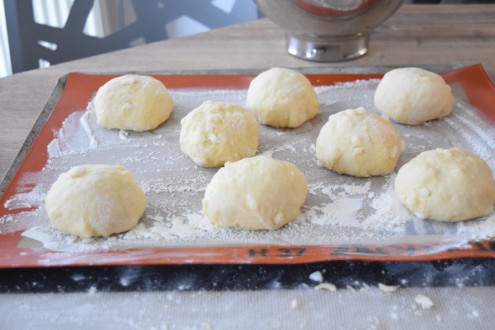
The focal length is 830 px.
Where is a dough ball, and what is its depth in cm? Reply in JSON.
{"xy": [254, 193], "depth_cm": 63.4}
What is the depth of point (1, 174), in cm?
69.9
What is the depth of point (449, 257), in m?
0.589
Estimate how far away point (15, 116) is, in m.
0.783
